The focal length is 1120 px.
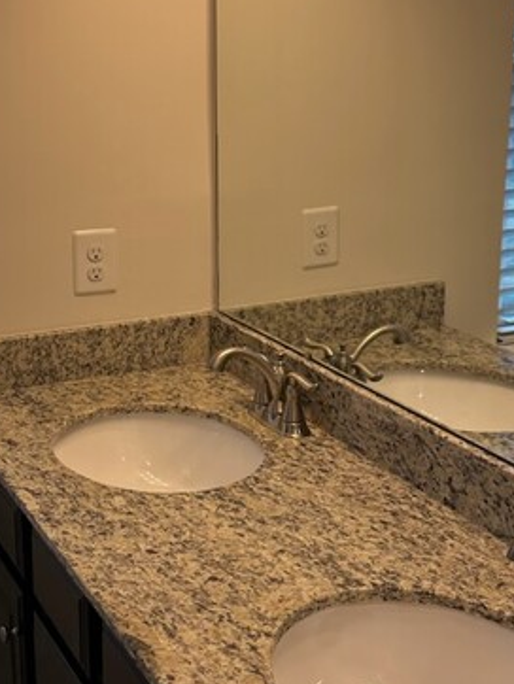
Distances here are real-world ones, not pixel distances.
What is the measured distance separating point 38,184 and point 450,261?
79 cm

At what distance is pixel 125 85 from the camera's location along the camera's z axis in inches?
82.7

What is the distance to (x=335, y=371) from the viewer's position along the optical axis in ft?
6.53

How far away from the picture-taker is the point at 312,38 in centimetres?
201

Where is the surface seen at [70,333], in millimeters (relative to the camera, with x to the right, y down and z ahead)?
(-362, -17, 2163)

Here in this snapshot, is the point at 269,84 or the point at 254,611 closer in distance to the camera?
the point at 254,611

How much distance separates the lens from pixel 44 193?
208 centimetres

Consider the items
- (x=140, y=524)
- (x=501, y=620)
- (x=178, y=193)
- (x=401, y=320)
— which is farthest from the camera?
(x=178, y=193)

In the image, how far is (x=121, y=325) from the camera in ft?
7.27

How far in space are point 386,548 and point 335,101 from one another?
848mm

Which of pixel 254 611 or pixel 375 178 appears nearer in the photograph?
pixel 254 611

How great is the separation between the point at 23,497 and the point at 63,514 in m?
0.10

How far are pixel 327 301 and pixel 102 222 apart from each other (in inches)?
18.3

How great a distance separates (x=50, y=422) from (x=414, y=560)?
77 centimetres

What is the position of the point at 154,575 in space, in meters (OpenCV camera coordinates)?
(-0.13, 0.30, 1.44)

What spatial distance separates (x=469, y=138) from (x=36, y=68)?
2.68ft

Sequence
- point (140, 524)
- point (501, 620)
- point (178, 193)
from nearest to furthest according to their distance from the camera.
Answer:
1. point (501, 620)
2. point (140, 524)
3. point (178, 193)

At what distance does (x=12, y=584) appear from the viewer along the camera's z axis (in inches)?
72.8

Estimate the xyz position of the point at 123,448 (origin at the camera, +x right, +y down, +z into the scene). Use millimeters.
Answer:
(-242, 193, 2030)

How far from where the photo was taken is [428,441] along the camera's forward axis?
1.70 metres

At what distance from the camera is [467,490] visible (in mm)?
1621

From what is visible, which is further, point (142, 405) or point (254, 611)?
point (142, 405)

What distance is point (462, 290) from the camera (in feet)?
5.63
